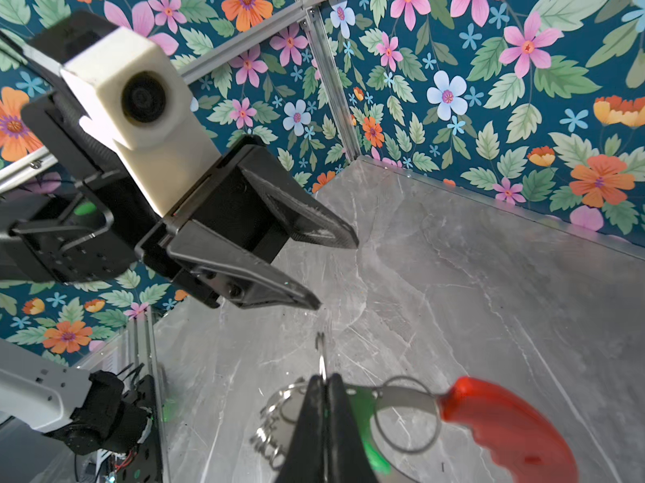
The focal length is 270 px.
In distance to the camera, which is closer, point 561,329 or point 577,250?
point 561,329

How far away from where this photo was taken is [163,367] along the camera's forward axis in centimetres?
58.2

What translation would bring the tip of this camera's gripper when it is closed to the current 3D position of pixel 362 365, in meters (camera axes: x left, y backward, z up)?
(-0.064, -0.334, -0.132)

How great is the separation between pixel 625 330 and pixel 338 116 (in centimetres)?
71.4

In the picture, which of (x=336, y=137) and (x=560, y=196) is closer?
(x=560, y=196)

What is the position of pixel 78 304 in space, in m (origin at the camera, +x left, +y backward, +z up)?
(0.585, -0.640, -0.139)

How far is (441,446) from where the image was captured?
33.3 cm

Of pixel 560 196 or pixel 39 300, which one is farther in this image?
pixel 39 300

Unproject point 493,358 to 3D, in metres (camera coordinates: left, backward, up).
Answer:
(-0.229, -0.372, -0.146)

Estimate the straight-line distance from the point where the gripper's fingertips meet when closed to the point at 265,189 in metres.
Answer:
0.106

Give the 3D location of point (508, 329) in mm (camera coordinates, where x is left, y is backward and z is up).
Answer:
(-260, -388, -114)

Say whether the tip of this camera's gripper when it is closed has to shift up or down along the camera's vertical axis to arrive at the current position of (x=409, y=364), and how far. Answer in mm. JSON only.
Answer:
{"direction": "down", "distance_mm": 120}

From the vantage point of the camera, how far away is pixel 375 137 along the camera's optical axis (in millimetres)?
755

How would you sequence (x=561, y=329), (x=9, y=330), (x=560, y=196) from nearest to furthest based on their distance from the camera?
1. (x=561, y=329)
2. (x=560, y=196)
3. (x=9, y=330)

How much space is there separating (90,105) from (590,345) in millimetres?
513

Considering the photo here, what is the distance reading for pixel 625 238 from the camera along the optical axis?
0.413 metres

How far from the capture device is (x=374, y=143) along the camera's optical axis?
78.1 centimetres

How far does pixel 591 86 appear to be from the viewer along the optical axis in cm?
34.7

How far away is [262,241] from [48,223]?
156 millimetres

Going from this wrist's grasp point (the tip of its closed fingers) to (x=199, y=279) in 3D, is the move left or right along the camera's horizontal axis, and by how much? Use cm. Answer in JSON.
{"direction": "left", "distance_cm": 7.2}

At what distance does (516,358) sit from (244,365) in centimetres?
43.1

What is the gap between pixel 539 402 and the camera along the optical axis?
0.326 m

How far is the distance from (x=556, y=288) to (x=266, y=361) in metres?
0.472

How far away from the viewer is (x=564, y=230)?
453 mm

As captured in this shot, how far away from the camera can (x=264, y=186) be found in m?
0.158

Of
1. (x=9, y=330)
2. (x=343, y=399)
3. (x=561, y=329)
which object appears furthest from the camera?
(x=9, y=330)

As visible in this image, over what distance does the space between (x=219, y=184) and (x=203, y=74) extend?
572mm
